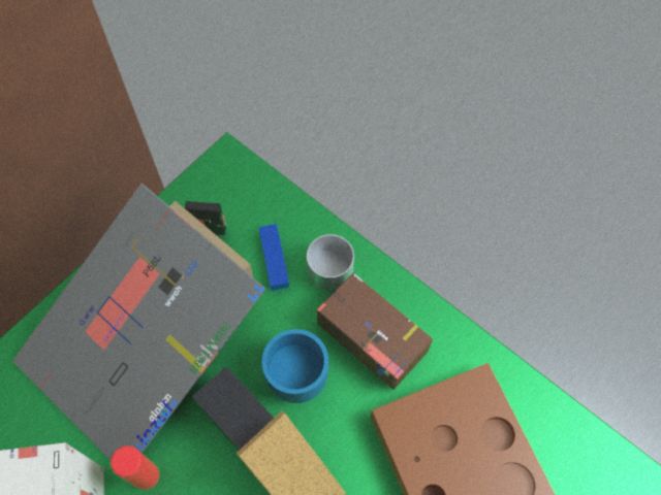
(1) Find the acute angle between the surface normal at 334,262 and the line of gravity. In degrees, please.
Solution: 0
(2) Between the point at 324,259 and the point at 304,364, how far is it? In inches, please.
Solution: 5
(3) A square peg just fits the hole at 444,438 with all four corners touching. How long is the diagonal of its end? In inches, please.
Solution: 1
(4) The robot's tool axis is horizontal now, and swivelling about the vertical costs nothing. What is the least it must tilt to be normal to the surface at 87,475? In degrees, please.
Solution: 0
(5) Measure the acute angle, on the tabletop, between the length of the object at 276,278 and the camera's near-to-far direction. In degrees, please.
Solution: 13
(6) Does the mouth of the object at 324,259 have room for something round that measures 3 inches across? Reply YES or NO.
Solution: NO.
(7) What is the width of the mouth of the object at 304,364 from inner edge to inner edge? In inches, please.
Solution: 2
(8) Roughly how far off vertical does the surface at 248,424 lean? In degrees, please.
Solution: 90
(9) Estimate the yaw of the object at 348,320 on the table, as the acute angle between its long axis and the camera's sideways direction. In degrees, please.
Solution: 42
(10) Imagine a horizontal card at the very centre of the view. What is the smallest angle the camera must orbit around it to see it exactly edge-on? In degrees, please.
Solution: 65
